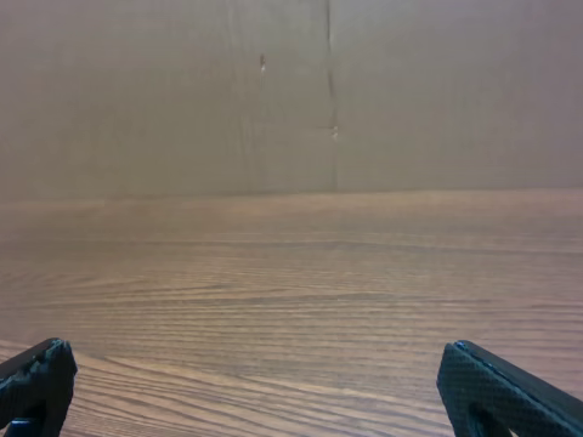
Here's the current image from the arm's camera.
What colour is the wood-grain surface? The wood-grain surface is brown.
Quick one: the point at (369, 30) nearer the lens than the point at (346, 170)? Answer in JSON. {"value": true}
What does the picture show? A bare wood-grain surface in front of a plain, marked wall or panel, with two dark gripper fingers at the lower corners.
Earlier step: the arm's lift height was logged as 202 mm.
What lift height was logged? The logged lift height was 202 mm.
